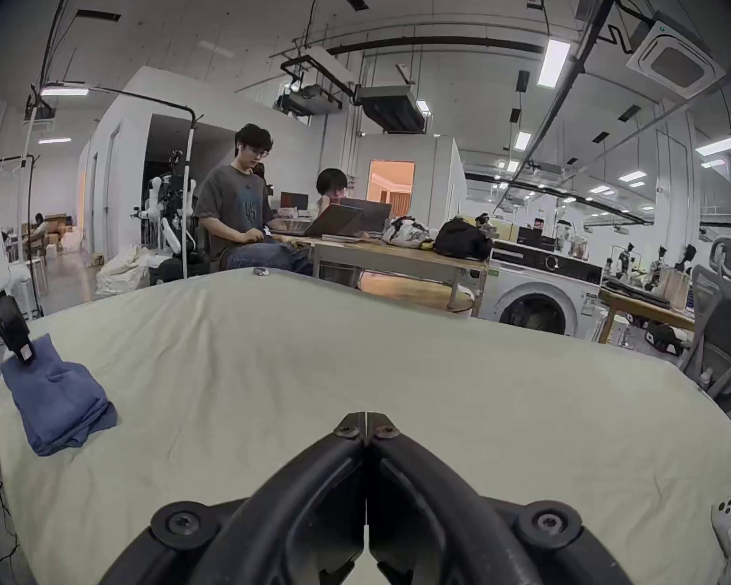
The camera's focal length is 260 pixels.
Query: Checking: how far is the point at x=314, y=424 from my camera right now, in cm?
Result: 32cm.
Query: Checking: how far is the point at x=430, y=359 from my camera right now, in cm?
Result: 54cm.
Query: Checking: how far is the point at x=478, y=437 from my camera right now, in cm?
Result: 32cm.
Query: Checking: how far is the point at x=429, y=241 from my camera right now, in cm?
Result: 123cm.
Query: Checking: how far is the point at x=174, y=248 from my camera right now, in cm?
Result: 223cm.
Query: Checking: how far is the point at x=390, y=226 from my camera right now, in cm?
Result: 125cm.
